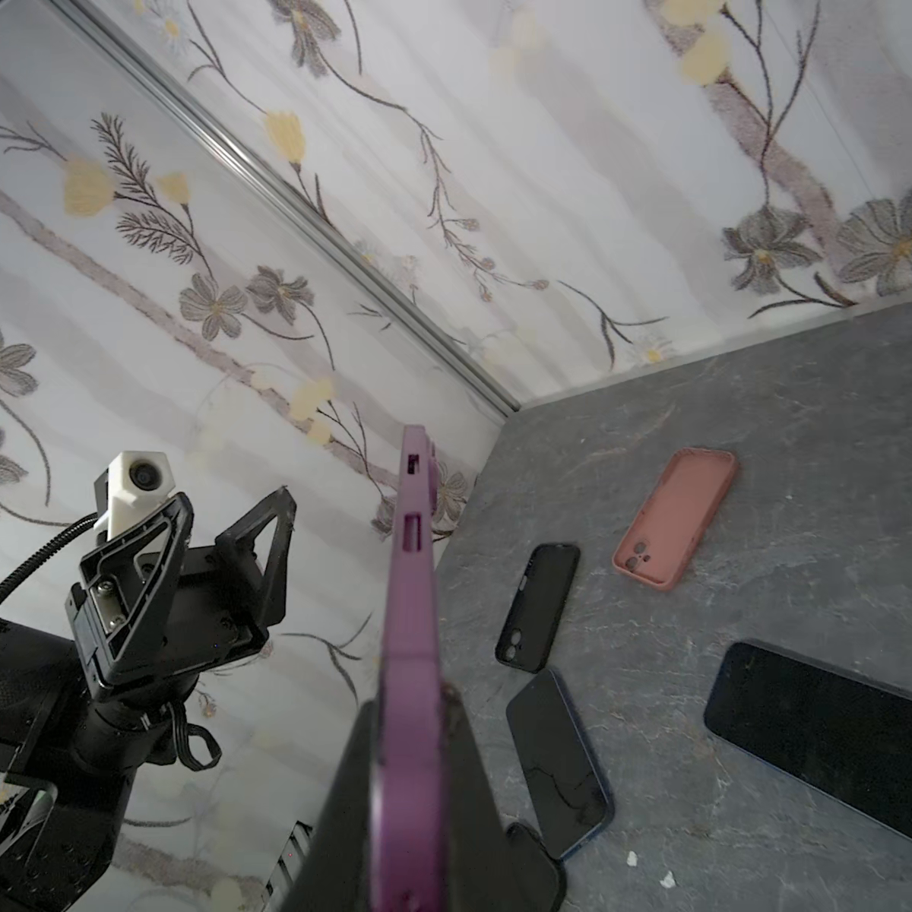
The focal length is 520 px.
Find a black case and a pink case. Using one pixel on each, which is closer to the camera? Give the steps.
Black case: at (530, 615), depth ≈ 61.5 cm
Pink case: at (661, 539), depth ≈ 53.1 cm
Comparison: 53.1 < 61.5
Closer to the camera: pink case
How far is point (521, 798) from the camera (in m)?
0.491
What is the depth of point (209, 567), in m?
0.327
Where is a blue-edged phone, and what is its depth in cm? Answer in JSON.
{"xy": [560, 771], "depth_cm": 46.7}
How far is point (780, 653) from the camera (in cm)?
38.9
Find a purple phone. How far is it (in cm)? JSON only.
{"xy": [408, 774], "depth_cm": 6.3}
